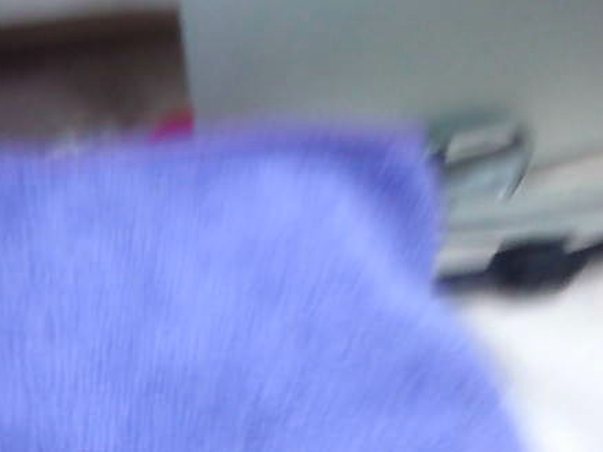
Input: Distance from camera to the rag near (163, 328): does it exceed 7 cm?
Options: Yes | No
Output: Yes
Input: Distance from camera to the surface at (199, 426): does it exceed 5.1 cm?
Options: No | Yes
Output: Yes
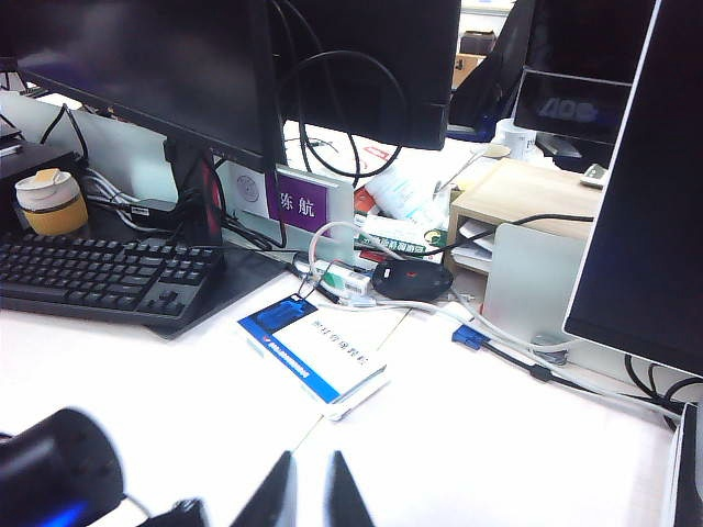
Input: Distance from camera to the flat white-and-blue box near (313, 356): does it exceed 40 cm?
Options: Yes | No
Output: Yes
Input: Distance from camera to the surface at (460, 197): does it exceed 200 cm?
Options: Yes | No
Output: No
